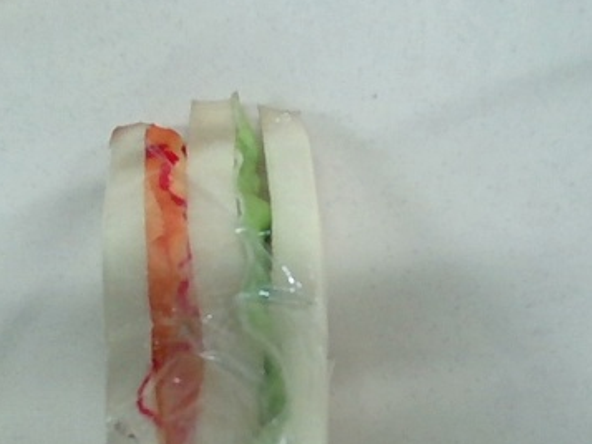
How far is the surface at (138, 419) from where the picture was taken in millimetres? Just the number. 106
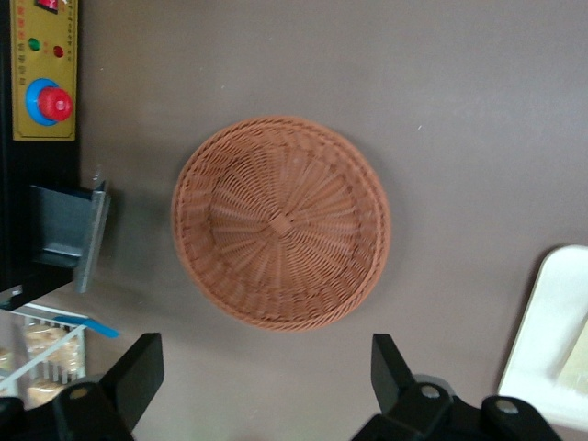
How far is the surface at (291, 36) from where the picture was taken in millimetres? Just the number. 452
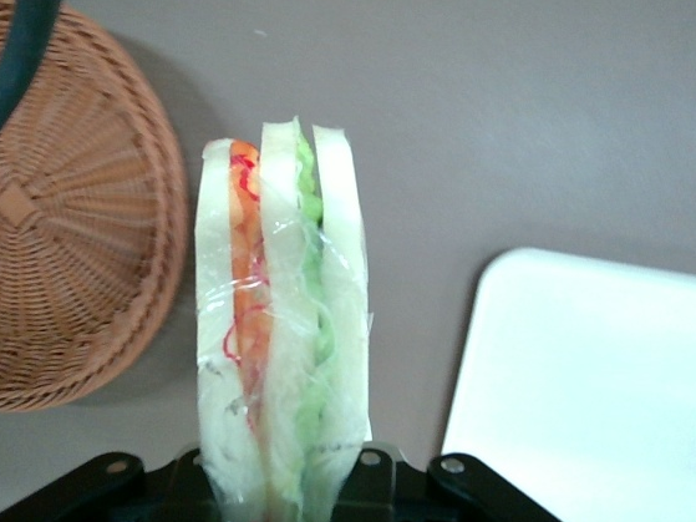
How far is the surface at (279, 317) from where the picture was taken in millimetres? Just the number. 111
